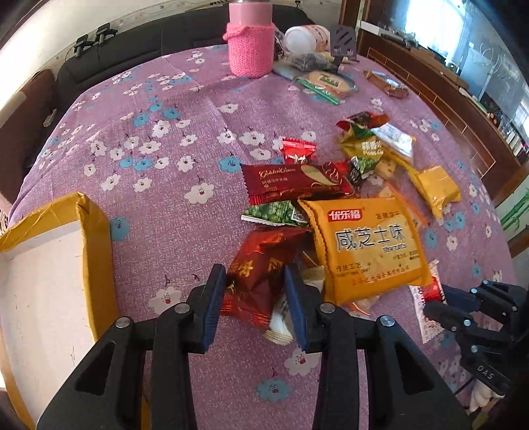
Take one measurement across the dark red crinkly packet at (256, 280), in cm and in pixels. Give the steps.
Actual size ~ 6.6 cm
Edges: (236, 318), (285, 227)
Size in the image = sqrt((285 - 236)**2 + (318 - 227)**2) = 103 px
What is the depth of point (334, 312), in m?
0.07
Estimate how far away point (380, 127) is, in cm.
20.2
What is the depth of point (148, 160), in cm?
19.9
